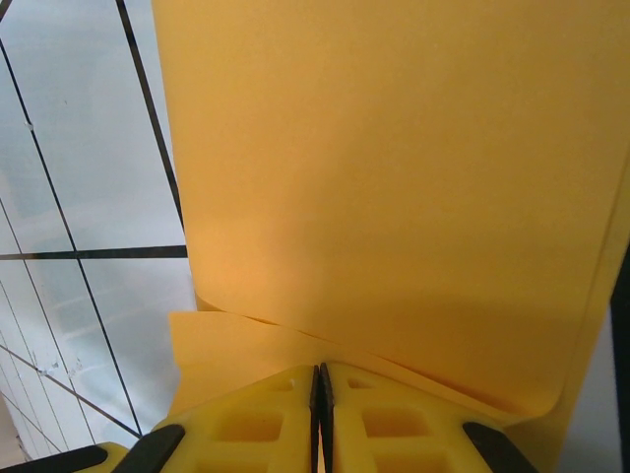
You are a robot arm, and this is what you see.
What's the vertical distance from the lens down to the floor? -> About 6.0 centimetres.
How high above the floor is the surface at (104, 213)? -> About 0.0 centimetres.
